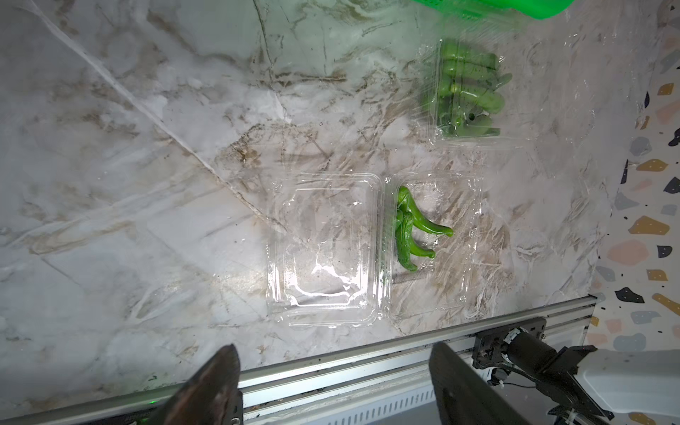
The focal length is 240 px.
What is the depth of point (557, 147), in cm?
42.4
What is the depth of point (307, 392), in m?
0.34
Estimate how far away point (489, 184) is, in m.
0.38
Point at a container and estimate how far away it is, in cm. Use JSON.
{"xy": [324, 248], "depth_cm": 30.2}
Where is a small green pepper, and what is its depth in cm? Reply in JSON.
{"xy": [407, 205], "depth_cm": 31.1}
